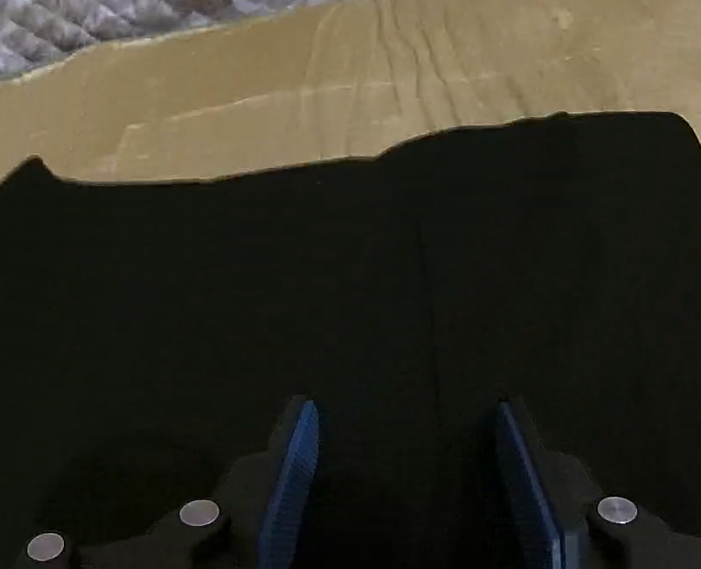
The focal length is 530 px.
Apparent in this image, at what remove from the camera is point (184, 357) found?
0.495 ft

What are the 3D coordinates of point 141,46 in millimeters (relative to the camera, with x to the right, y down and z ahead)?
(-186, -204, 404)

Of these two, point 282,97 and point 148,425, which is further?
point 282,97

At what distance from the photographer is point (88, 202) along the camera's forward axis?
0.219 m

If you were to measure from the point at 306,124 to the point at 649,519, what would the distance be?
23.1 cm

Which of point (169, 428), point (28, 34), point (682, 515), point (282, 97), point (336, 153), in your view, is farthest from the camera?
point (28, 34)

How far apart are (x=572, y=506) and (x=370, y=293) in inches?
3.47

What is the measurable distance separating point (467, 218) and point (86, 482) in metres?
0.137

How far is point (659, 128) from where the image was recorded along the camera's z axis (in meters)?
0.165

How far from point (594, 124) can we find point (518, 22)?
17.1 cm

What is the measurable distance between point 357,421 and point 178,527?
0.199ft

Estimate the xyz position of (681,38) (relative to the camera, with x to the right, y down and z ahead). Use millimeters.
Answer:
(202, -155, 257)

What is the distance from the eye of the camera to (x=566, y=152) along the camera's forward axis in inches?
6.50

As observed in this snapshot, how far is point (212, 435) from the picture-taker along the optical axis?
13.2 cm

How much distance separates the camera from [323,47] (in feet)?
1.059

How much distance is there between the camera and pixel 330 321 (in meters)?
0.147

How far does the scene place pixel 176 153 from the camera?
0.853 feet

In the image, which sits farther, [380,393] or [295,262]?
[295,262]

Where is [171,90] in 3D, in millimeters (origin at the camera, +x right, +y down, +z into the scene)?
(-120, -126, 321)

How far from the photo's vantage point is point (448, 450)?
0.377ft

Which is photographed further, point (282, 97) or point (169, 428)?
point (282, 97)

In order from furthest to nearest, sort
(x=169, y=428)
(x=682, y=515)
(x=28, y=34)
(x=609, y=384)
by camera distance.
(x=28, y=34) → (x=169, y=428) → (x=609, y=384) → (x=682, y=515)

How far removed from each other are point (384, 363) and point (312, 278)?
0.127 ft
